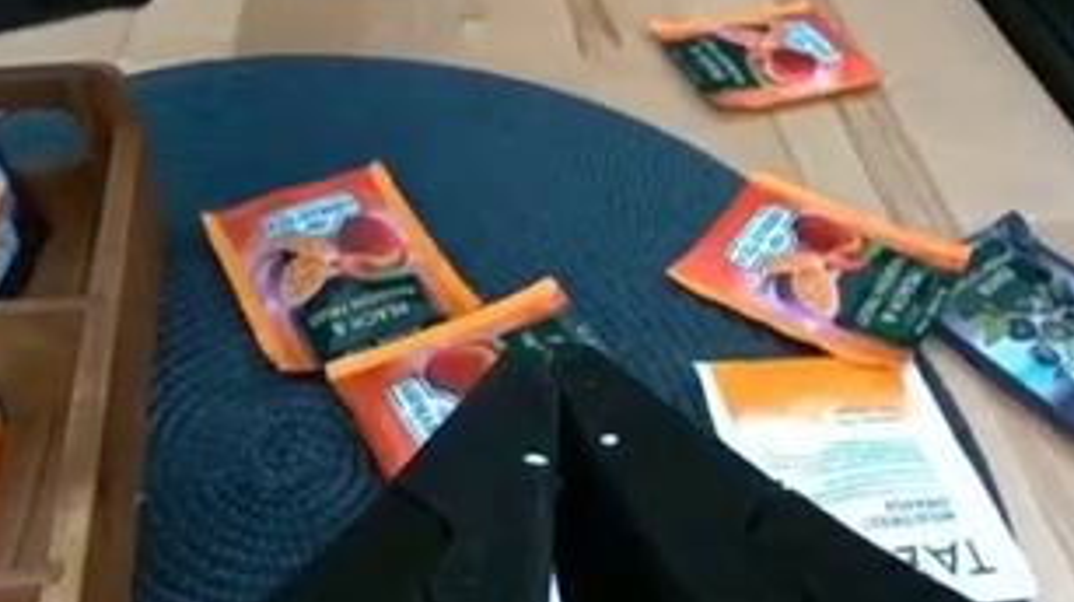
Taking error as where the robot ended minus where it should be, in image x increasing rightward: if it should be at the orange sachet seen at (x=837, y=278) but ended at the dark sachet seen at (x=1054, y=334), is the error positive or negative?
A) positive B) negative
A) positive
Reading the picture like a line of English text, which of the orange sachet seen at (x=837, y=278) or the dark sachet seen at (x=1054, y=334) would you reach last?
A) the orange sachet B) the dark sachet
B) the dark sachet
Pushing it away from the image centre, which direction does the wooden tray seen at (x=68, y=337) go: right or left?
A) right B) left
B) left
